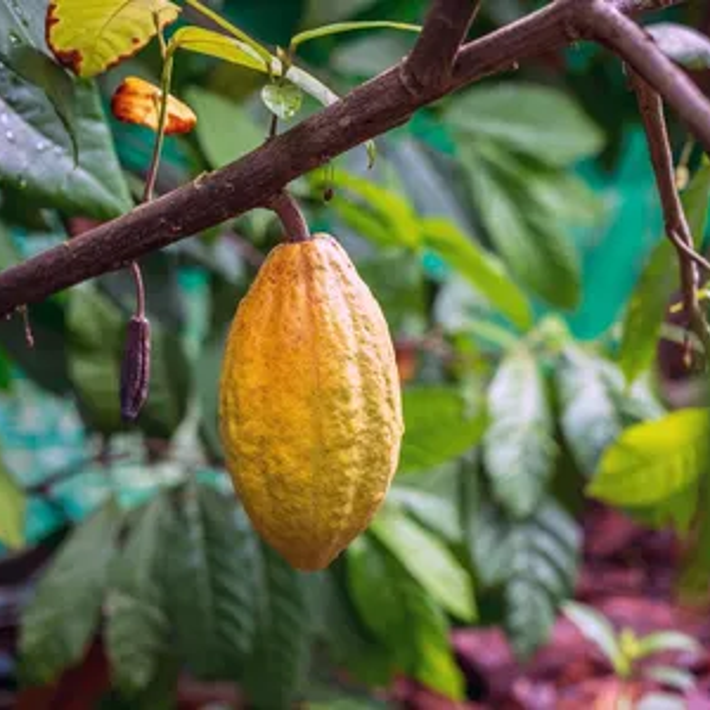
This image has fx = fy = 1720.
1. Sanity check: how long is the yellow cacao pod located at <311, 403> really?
Looks like 15.7 centimeters.
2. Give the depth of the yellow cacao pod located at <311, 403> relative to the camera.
Its depth is about 80.8 centimeters.
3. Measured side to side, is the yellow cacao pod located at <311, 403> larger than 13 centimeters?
No.
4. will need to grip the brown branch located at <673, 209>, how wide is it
Roughly 0.9 centimeters.
